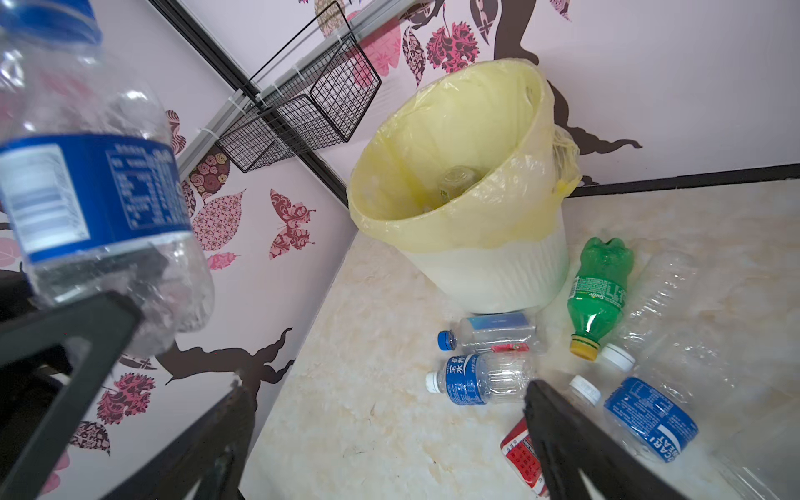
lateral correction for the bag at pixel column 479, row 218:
0.090 m to the right
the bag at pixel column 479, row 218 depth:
0.265 m
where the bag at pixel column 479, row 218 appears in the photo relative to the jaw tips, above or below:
above
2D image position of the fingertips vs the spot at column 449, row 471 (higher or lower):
higher
